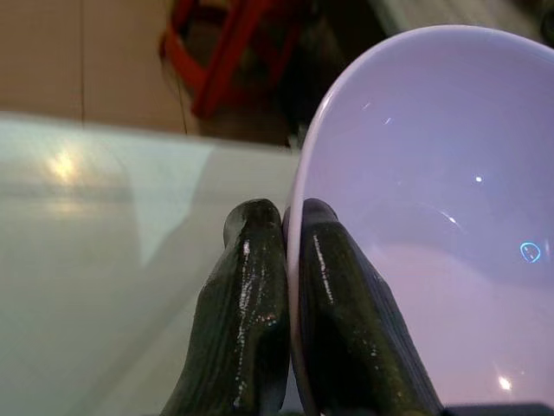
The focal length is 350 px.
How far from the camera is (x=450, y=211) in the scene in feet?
0.474

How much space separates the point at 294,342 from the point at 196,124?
3.075ft

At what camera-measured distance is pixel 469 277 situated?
14.6 centimetres

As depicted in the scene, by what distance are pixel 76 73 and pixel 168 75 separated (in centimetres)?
23.1

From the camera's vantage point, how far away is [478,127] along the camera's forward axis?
0.136 meters

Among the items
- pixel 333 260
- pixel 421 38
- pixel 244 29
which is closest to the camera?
pixel 333 260

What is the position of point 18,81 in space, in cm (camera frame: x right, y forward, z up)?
(-60.3, 82.2, 28.3)

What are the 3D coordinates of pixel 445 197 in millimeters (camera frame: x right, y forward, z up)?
(69, 143, 2)

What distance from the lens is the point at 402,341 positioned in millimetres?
60

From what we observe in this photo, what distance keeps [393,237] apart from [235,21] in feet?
2.611

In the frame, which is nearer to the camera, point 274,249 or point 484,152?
point 274,249

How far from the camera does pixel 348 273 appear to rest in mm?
65

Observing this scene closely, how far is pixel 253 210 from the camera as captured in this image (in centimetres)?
8.0

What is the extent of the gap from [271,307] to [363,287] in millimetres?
17

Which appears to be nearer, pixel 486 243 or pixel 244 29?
pixel 486 243

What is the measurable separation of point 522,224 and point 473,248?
2.2cm

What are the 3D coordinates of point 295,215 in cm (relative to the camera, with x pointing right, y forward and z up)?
(0.4, 7.8, -0.3)

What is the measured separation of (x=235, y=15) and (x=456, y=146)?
781 millimetres

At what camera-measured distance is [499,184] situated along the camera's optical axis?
0.145m

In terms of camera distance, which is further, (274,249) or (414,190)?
(414,190)

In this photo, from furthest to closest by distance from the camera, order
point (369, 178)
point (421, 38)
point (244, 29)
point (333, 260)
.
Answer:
point (244, 29) > point (369, 178) > point (421, 38) > point (333, 260)

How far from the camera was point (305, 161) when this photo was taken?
0.087m

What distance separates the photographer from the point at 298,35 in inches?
35.18
